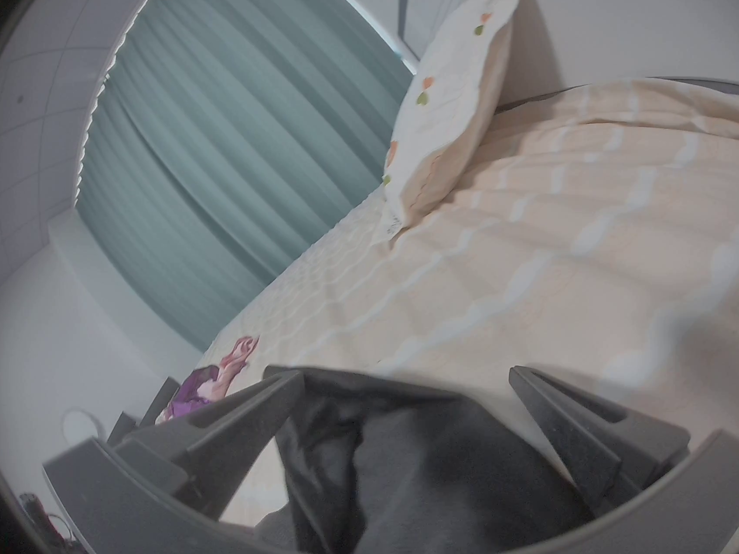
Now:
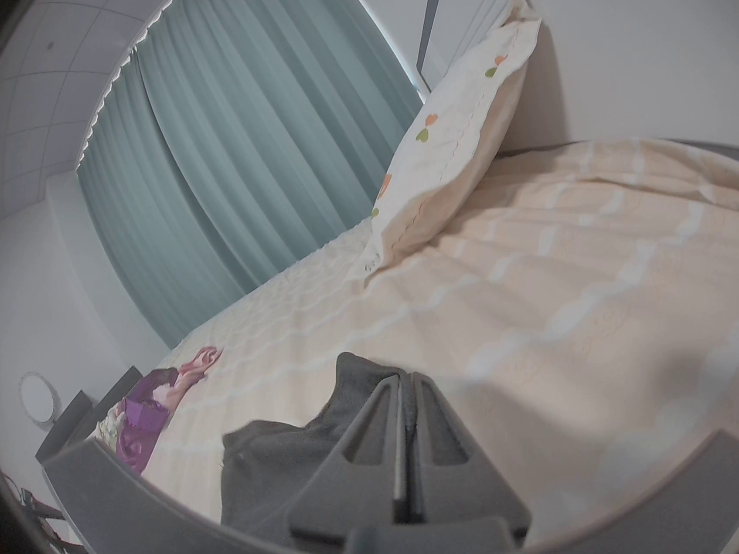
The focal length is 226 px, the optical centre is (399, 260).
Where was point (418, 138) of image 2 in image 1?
[418, 102]
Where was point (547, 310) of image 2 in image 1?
[567, 232]
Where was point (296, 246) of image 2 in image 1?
[307, 232]
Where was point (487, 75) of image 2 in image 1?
[476, 33]
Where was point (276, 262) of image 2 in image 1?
[289, 251]
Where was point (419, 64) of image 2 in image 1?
[400, 31]
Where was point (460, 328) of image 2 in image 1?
[492, 260]
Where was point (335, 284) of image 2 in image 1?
[360, 253]
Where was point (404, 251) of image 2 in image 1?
[422, 211]
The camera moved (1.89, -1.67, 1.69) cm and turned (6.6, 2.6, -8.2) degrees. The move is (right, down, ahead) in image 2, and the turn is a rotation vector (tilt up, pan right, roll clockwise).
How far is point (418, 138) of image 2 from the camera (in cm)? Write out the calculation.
Match in image 1: (418, 102)
Lens distortion: too large to triangulate
Depth by eye ~ 28.9 cm
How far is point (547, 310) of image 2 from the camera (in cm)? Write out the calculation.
Match in image 1: (567, 232)
Lens distortion: too large to triangulate
Depth by eye ~ 11.7 cm
